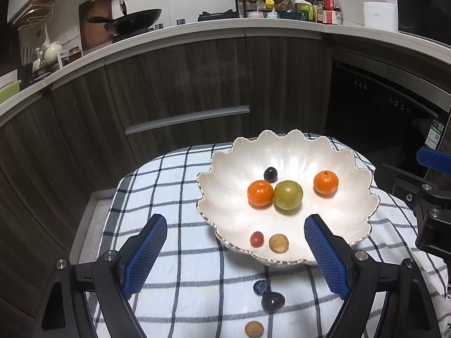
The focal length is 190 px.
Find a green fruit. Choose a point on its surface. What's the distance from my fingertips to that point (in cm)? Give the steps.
Where the fingertips would meet: pixel (235, 214), depth ~ 13.1 cm
Green fruit: pixel (287, 196), depth ~ 27.6 cm
Ahead = object depth - fingertip depth = 27.6 - 13.1 = 14.5 cm
Right of the fingertips ~ 7.7 cm
Down from the fingertips ~ 1.3 cm
Distance = sqrt(ahead**2 + right**2 + down**2) = sqrt(14.5**2 + 7.7**2 + 1.3**2) = 16.5 cm
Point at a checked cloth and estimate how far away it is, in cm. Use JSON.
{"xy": [194, 305], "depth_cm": 19.5}
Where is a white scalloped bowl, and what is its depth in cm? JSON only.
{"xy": [298, 157], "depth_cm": 37.8}
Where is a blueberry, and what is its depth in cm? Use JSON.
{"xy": [270, 174], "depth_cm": 35.2}
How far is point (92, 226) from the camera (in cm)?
81.8
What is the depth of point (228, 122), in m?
0.860
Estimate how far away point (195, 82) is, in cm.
72.4
